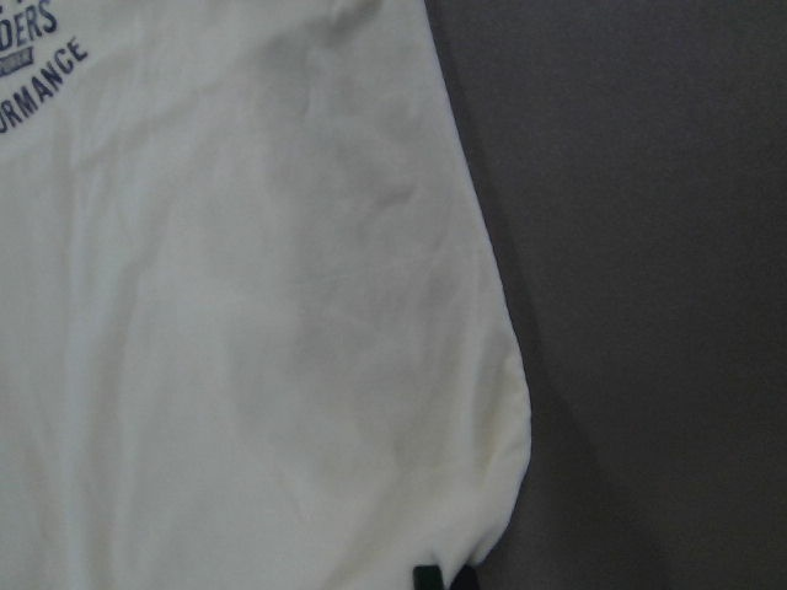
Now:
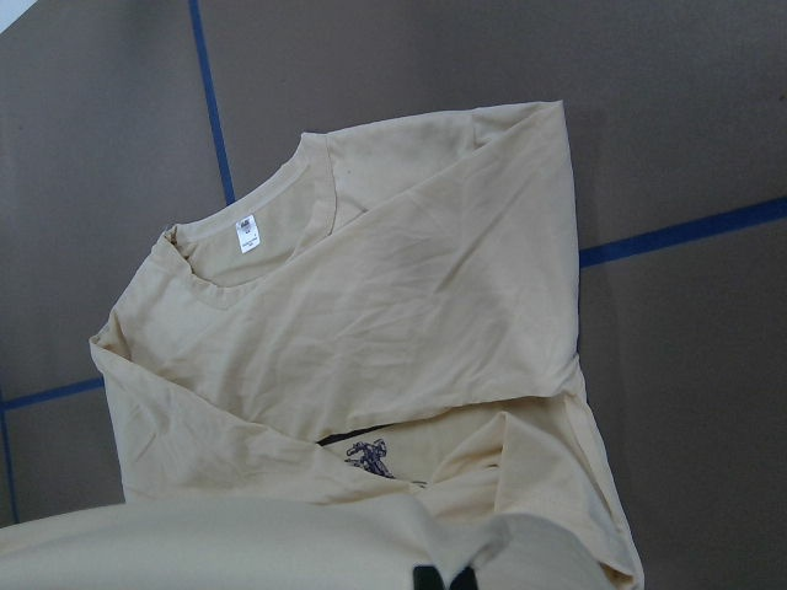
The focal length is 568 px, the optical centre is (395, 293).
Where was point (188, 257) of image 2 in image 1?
out of view
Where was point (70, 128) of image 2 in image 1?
out of view
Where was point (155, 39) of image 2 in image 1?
out of view
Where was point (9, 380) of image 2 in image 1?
out of view
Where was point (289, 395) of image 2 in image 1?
out of view
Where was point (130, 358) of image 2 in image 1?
out of view
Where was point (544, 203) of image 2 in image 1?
out of view
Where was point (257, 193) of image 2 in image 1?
out of view
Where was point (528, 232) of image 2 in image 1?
out of view
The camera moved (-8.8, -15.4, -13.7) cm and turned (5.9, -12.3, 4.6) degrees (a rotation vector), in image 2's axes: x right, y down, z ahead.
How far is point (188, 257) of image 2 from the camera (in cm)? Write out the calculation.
Match in image 1: out of view, so can't triangulate
Depth by eye ≈ 47.6 cm
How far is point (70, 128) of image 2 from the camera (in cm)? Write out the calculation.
Match in image 1: out of view, so can't triangulate
Depth by eye ≈ 56.1 cm
